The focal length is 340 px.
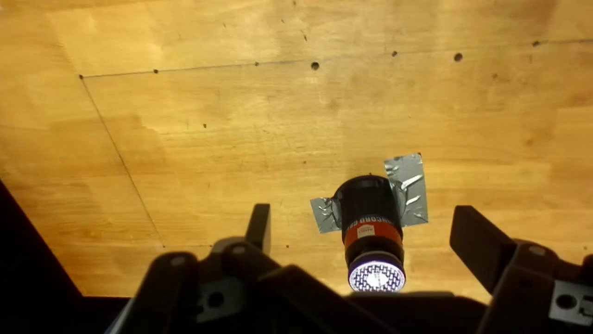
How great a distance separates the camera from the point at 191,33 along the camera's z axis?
392 mm

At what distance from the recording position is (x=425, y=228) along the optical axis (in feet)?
1.718

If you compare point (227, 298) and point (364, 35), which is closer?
point (227, 298)

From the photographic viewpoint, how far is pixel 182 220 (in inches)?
22.13

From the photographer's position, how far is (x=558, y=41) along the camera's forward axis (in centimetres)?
36.3

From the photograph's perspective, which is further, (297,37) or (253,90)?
(253,90)

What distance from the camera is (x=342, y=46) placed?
1.265 ft

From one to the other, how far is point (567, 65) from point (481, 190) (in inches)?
7.12

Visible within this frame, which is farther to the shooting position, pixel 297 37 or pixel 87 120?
pixel 87 120

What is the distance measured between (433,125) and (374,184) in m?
0.109

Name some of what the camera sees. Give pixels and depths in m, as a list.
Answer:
- cup (370, 204): 0.449 m

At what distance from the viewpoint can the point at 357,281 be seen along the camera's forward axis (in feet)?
1.304

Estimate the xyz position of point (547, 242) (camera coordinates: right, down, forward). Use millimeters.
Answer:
(378, 113, 516)

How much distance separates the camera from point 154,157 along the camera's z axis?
0.495m

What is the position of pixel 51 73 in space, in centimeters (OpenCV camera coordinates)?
(-31.6, -12.2, 43.6)

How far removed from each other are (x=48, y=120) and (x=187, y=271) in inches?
19.72

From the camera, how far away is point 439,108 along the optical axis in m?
0.416

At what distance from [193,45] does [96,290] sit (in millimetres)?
576
